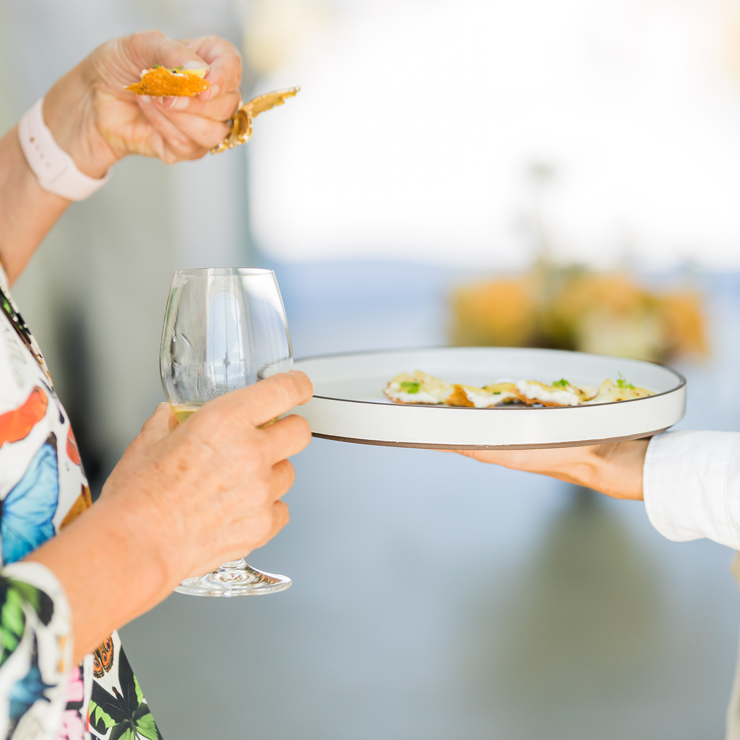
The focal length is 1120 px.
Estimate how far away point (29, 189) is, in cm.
87.7
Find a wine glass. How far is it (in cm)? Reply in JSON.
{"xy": [220, 363], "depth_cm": 68.2}
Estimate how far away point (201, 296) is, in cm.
67.4
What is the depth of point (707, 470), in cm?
75.1
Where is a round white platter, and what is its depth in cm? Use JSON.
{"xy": [485, 427], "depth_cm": 68.4}
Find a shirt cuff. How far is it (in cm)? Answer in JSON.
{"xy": [690, 485], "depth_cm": 75.6}
